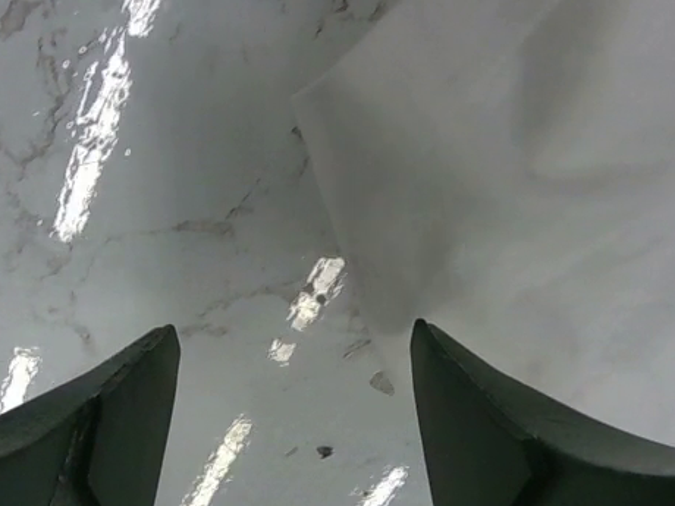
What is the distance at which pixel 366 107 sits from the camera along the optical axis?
0.146 metres

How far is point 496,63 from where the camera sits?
146mm

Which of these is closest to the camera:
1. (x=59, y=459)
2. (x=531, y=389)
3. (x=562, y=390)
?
(x=59, y=459)

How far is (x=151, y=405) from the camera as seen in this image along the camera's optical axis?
0.395ft

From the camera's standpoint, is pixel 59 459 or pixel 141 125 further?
pixel 141 125

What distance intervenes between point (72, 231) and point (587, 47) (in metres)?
0.140

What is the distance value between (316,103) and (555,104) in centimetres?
6.2

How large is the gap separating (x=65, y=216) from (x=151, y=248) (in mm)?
24

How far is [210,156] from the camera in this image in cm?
14.6

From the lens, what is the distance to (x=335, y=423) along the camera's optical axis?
0.191 metres

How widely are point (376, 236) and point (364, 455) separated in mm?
83

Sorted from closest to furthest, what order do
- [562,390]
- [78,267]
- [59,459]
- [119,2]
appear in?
1. [59,459]
2. [119,2]
3. [78,267]
4. [562,390]

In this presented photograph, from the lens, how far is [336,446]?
19.5 cm

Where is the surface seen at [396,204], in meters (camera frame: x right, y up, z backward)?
(0.016, 0.013, -0.159)

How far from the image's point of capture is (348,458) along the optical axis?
0.650ft

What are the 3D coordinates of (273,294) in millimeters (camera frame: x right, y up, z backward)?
(-19, -12, -166)

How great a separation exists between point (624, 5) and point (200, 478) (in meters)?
0.188

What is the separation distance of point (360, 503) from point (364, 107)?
0.469 feet

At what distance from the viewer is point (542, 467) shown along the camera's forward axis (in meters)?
0.072

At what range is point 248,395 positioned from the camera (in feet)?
0.594

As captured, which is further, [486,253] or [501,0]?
[486,253]

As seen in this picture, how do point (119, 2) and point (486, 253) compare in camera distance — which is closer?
point (119, 2)

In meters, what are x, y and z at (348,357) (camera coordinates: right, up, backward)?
(0.003, -0.032, -0.179)
